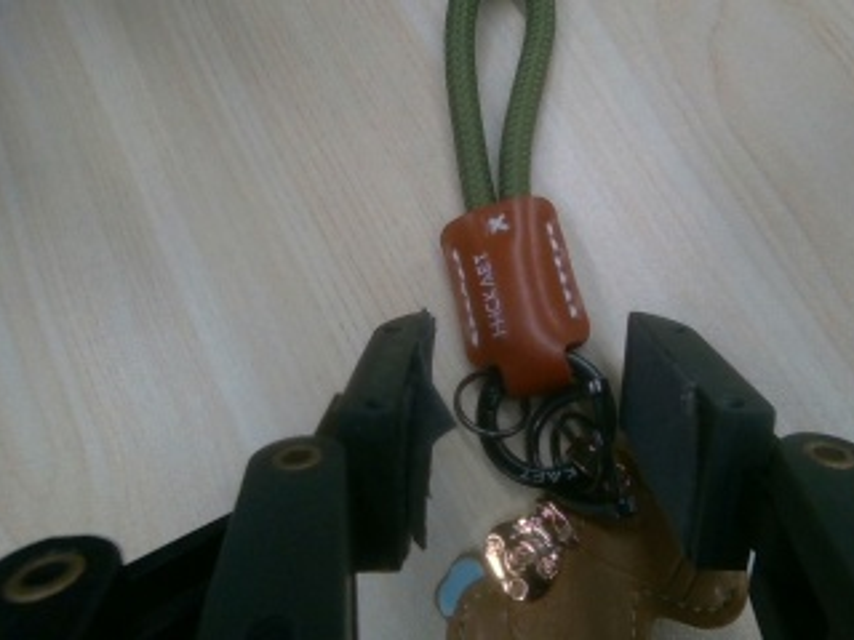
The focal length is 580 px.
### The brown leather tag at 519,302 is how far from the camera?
11.4 centimetres

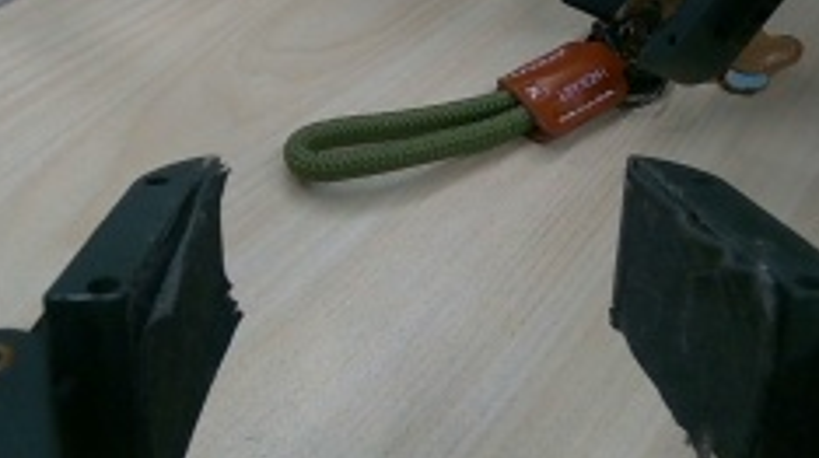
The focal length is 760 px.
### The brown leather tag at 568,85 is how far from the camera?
21.4 centimetres

